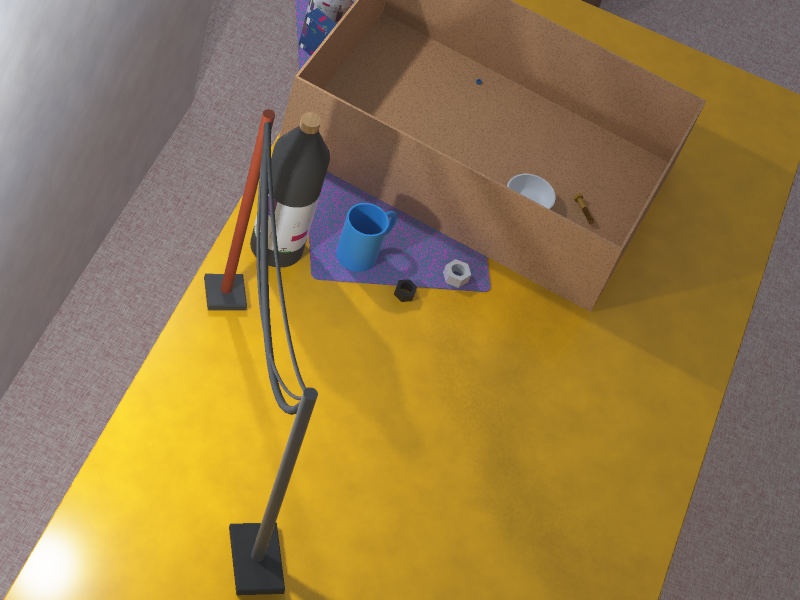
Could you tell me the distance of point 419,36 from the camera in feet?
11.281

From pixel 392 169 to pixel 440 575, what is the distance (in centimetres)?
71.1

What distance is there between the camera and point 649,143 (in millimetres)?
3377

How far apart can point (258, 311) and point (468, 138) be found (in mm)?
555

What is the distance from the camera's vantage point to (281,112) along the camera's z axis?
425.3cm

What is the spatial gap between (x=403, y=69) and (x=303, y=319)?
0.599 m

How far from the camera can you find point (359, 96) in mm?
3317

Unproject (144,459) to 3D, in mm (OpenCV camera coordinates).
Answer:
(-377, 235, 2794)

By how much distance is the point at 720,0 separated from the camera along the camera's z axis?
480.7cm

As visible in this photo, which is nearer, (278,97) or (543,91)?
(543,91)

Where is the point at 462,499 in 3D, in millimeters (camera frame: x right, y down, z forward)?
(95, 302, 2873)

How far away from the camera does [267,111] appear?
2670mm

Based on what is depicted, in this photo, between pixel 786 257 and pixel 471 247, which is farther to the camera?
pixel 786 257

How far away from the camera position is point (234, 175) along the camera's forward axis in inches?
161.95

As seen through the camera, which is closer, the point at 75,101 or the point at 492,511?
the point at 492,511

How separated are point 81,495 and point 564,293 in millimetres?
888

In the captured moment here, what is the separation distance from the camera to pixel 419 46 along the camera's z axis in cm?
342.3

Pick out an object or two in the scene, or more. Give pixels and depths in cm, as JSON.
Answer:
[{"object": "nut", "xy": [456, 278], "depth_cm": 309.8}, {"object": "mug", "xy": [363, 236], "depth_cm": 301.5}]
